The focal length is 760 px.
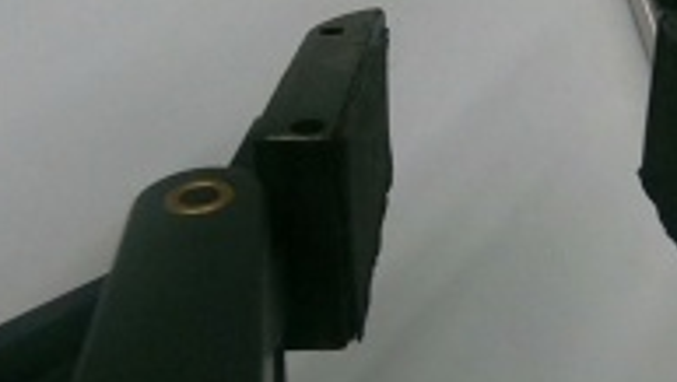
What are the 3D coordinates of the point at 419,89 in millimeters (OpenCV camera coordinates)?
(17, -22, 161)

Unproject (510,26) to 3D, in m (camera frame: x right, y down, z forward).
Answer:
(0.039, -0.037, 0.166)

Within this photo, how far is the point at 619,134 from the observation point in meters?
0.16

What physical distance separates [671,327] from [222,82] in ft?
0.34

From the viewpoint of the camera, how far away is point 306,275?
8.6cm

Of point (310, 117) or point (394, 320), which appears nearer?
point (310, 117)

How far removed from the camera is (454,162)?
0.15m

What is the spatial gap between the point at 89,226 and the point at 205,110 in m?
0.03

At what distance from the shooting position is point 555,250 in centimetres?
14.9

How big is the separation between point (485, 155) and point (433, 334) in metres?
0.04

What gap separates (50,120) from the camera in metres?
0.16

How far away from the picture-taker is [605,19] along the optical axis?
16.5 cm

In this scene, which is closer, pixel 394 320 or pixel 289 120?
pixel 289 120

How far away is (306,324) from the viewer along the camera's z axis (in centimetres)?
8.9

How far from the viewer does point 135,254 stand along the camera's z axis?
0.239 ft

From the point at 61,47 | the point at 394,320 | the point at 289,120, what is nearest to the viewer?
the point at 289,120

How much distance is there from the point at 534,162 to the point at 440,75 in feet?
0.09

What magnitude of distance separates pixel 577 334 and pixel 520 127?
44 millimetres

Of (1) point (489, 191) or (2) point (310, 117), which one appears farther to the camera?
(1) point (489, 191)

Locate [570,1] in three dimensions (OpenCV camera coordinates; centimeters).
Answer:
(5.3, -4.4, 16.7)

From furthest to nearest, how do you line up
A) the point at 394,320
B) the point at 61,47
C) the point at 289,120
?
1. the point at 61,47
2. the point at 394,320
3. the point at 289,120

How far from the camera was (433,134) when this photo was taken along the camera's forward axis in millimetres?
158

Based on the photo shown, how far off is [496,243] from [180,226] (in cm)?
8.7
